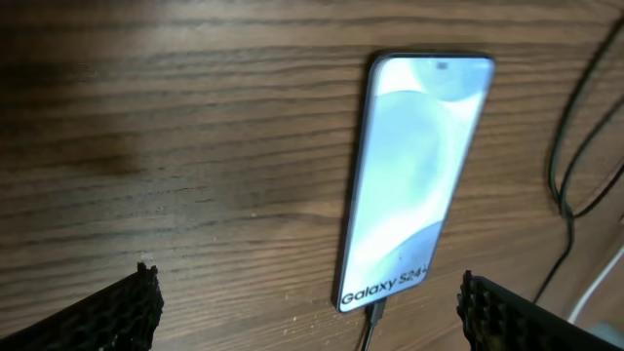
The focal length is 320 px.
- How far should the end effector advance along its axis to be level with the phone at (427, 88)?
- 78 mm.
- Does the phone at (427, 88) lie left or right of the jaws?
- Right.
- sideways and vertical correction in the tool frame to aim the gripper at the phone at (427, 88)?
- Right: 53 mm / up: 45 mm.
